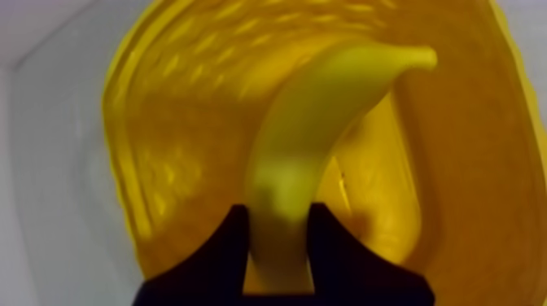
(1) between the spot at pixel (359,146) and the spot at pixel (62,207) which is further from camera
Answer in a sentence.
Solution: The more distant is the spot at pixel (62,207).
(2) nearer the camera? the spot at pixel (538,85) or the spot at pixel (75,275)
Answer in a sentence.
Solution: I'd say the spot at pixel (538,85).
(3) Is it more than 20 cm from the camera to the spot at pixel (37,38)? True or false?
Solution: true
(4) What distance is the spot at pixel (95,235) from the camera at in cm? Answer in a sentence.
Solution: That's 29 cm.
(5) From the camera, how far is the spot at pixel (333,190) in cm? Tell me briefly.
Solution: 21 cm, roughly.
